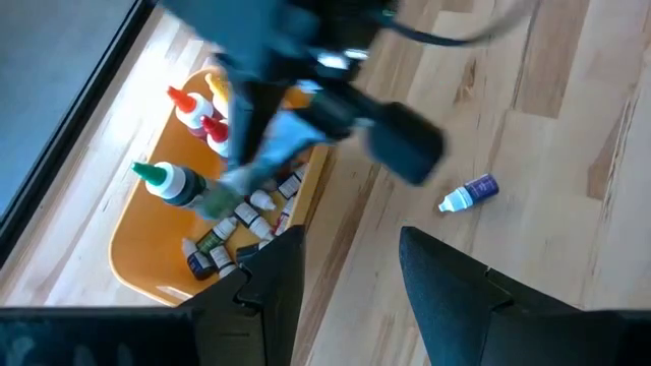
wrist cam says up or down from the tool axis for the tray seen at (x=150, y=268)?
Down.
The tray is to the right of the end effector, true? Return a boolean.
False
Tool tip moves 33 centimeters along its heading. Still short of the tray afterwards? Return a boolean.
False
